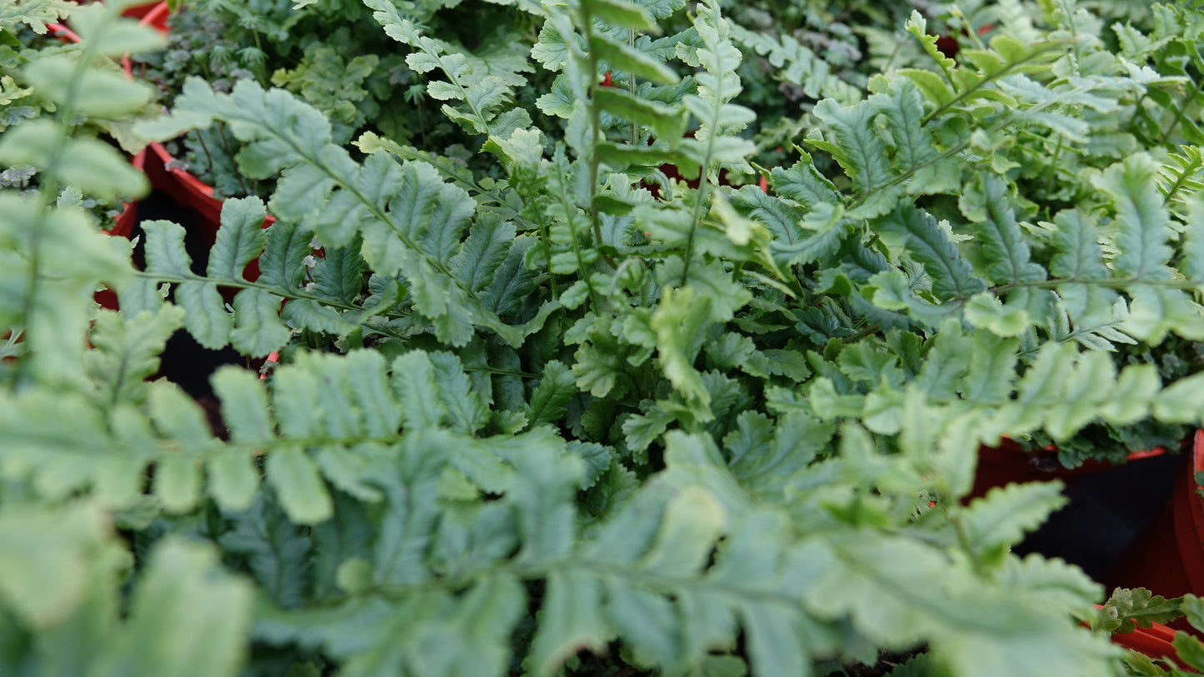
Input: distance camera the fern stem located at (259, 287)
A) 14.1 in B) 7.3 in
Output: A
